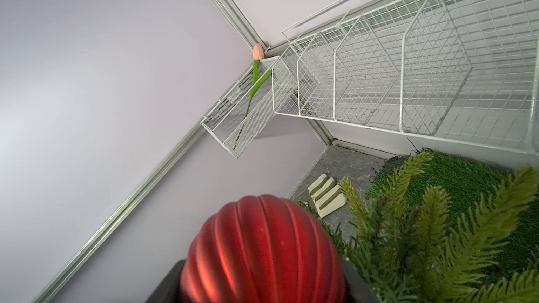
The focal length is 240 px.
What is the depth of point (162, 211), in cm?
71.6
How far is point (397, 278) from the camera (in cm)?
14.5
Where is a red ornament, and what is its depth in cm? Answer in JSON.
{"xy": [262, 285], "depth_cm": 6.4}
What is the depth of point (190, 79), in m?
0.701
